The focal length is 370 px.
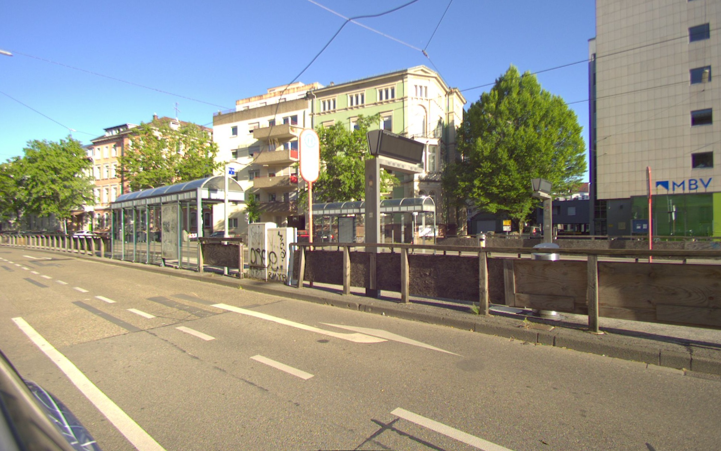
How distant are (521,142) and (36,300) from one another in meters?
28.8

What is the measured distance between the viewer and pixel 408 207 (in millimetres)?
19077

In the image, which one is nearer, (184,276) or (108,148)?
(184,276)

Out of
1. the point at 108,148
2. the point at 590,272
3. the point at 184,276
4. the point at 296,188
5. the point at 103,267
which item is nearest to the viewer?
the point at 590,272

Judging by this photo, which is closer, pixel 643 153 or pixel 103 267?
pixel 103 267

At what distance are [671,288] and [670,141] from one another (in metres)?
35.2

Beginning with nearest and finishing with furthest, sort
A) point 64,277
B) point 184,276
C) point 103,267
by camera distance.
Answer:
1. point 184,276
2. point 64,277
3. point 103,267

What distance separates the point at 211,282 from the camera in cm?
998

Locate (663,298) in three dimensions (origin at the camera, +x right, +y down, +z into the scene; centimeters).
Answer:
(354, 82, 430)

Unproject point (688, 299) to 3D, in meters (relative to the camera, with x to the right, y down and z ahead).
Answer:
(3.70, 0.81, 4.16)

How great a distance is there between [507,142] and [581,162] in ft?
25.4

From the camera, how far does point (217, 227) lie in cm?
4742

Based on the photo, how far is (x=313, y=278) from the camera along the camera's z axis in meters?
8.30

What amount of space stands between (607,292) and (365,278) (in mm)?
3893

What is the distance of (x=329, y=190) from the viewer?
33.4 meters

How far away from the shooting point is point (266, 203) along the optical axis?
43.7 m

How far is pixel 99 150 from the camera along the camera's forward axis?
6072 centimetres

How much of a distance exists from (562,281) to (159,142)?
5074cm

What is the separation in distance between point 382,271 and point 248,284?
12.5ft

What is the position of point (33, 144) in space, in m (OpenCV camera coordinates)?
(-44.90, -10.87, 52.42)

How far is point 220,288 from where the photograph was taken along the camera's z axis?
9231 mm

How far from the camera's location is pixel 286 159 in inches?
1595

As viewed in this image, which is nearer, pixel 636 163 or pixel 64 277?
pixel 64 277
